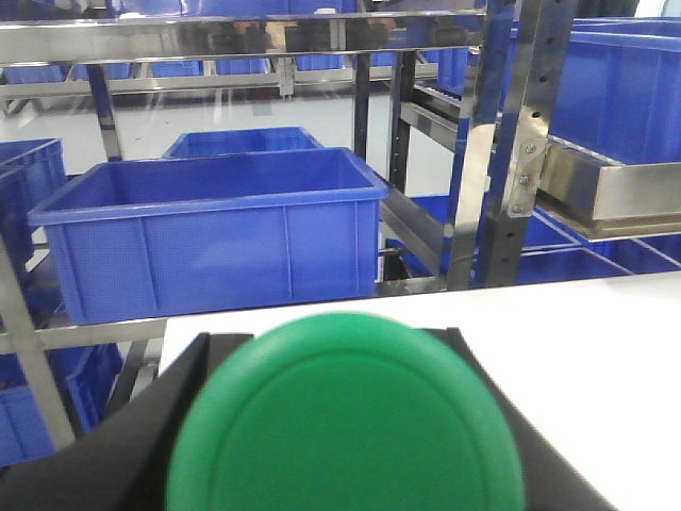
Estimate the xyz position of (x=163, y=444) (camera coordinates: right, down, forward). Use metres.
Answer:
(-0.025, 0.032, 0.081)

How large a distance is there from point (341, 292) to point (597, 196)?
0.361m

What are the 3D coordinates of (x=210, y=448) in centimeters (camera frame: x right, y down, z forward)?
(-1.6, 3.0, 7.5)

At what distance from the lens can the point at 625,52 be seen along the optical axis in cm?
69.3

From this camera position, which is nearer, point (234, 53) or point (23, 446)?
point (234, 53)

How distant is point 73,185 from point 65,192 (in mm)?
40

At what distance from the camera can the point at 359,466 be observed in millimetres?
74

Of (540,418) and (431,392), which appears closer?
(431,392)

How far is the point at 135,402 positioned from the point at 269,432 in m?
0.030

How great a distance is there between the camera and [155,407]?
0.294ft

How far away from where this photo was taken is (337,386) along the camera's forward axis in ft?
0.255

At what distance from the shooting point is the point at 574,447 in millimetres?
510

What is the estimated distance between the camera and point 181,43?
56.7 centimetres

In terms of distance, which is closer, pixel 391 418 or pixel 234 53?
pixel 391 418

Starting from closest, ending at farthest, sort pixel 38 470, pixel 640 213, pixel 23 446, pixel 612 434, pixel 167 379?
pixel 38 470, pixel 167 379, pixel 612 434, pixel 640 213, pixel 23 446

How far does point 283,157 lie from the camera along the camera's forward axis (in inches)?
40.10

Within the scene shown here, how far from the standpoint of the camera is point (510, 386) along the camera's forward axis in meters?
0.573

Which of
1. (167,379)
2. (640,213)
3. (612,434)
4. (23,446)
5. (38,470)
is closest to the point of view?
(38,470)

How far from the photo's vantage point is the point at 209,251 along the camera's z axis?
724 mm

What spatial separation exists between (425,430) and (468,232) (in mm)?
728

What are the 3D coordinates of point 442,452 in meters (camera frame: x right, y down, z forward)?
(0.016, 0.031, 0.074)

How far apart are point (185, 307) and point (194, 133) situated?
76.3 centimetres

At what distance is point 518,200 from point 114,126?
98.6 cm
